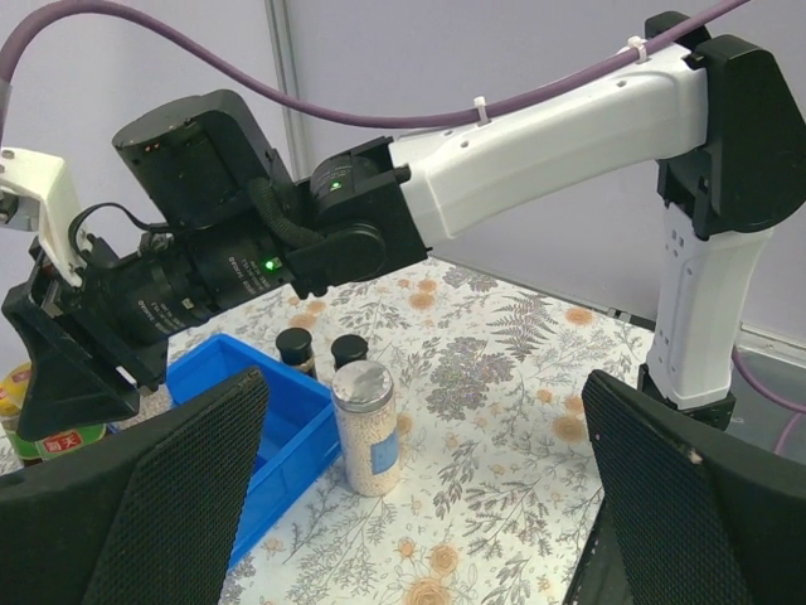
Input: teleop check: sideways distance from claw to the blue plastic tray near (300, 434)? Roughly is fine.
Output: left: 5 in
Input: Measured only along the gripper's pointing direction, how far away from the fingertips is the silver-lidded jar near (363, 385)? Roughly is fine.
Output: approximately 7 in
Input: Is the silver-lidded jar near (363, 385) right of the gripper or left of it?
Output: left
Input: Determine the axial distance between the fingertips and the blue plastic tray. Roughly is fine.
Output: approximately 7 in
